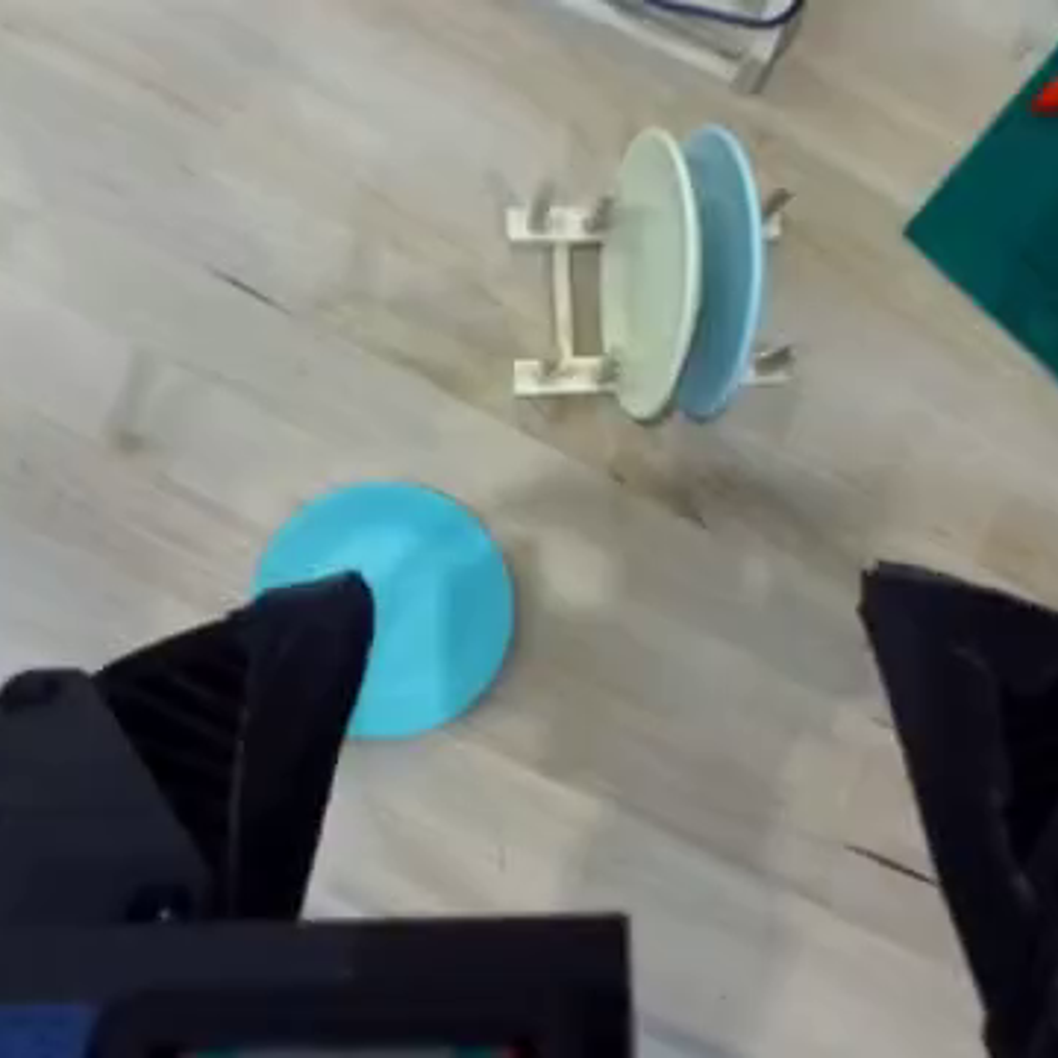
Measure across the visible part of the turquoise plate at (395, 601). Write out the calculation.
Physical size ≈ 11.6 cm
Opposite edges: (326, 496), (470, 711)
Apparent size = √((470 − 326)² + (711 − 496)²) = 259 px
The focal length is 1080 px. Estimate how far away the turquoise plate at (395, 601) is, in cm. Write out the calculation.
Depth = focal length × physical size / apparent size = 1080 × 11.6 / 259 = 48.4 cm
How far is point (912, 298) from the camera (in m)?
0.52
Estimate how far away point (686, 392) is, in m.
0.44
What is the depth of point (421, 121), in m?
0.49
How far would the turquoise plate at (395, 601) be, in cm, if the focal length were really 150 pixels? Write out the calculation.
Depth = focal length × physical size / apparent size = 150 × 11.6 / 259 = 6.7 cm
